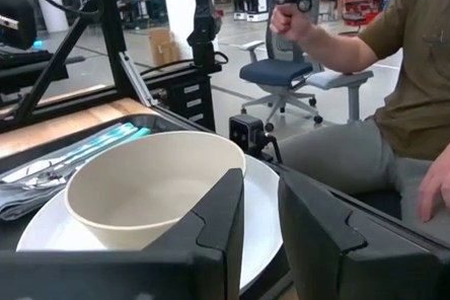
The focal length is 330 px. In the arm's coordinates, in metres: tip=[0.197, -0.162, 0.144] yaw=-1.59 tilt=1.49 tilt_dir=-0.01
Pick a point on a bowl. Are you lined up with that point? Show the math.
Bowl: at (147, 183)
Going straight down, the gripper lands: below the image
Error right in the image: about -0.123 m
Error up in the image: about 0.235 m
Image right, in the arm's axes = (cos(yaw), sin(yaw)) = (cos(-1.59), sin(-1.59)) = (-0.019, -1.000)
Image up, in the arm's axes = (-sin(yaw), cos(yaw)) = (1.000, -0.019)
Move = error right * image right + error up * image up = -0.123 * (-0.019, -1.000) + 0.235 * (1.000, -0.019) = (0.237, 0.119) m
Target = tip + move = (0.197, -0.162) + (0.237, 0.119) = (0.434, -0.043) m
Length of the move = sqrt(0.237^2 + 0.119^2) = 0.265 m
Lined up (within 0.02 m)? 0.265 >= 0.02, so no
